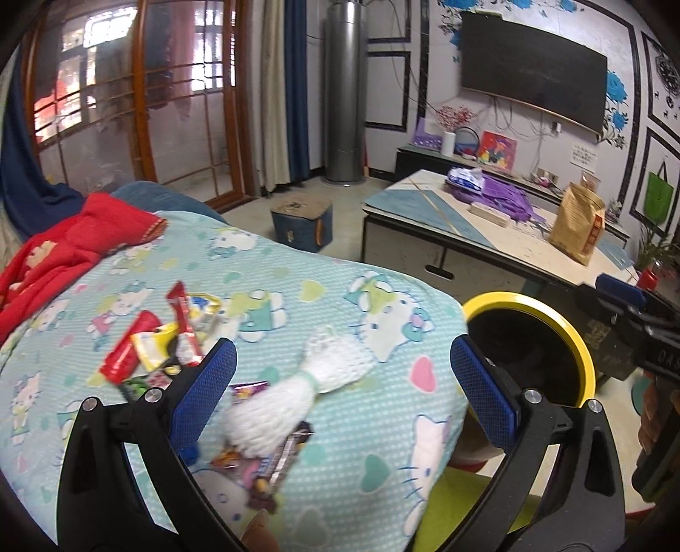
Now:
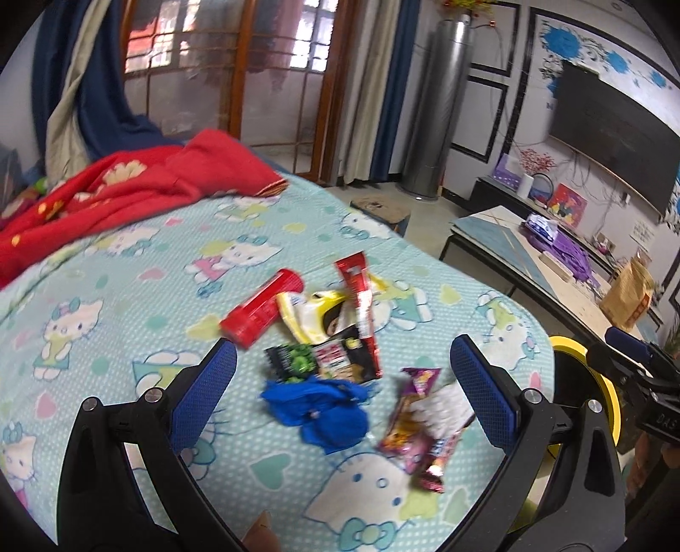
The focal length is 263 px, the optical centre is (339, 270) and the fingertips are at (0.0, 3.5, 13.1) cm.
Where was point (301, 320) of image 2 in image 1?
[149, 355]
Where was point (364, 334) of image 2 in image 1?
[187, 359]
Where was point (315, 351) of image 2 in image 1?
[147, 382]
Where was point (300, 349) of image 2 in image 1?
[140, 381]
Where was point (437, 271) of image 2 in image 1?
[301, 268]
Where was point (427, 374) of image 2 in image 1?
[247, 389]
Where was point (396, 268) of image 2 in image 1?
[255, 277]
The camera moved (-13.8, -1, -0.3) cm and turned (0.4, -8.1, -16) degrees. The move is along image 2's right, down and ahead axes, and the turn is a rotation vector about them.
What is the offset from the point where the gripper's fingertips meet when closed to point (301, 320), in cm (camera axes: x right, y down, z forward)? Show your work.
Same point in image 1: (149, 355)
Lens distortion: too large to triangulate
Depth ≈ 22.2 cm
Right of the camera = (x − centre x) × depth ÷ focal length = (301 − 339) × 22.2 ÷ 263 = -3.2 cm
Down from the camera = (y − centre y) × depth ÷ focal length = (320 − 270) × 22.2 ÷ 263 = 4.2 cm
Offset = (right, down, depth) − fingertips = (-3.2, 4.2, 22.2) − (0.0, 3.5, 13.1) = (-3.2, 0.7, 9.1) cm
Would closing now pinch that exact spot? no
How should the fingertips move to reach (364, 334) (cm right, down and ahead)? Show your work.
Same point in image 1: (187, 359)
Lens distortion: too large to triangulate
Depth ≈ 21.1 cm
Right of the camera = (x − centre x) × depth ÷ focal length = (364 − 339) × 21.1 ÷ 263 = 2.0 cm
Down from the camera = (y − centre y) × depth ÷ focal length = (334 − 270) × 21.1 ÷ 263 = 5.1 cm
Offset = (right, down, depth) − fingertips = (2.0, 5.1, 21.1) − (0.0, 3.5, 13.1) = (2.0, 1.6, 8.0) cm
Would closing now pinch that exact spot? no
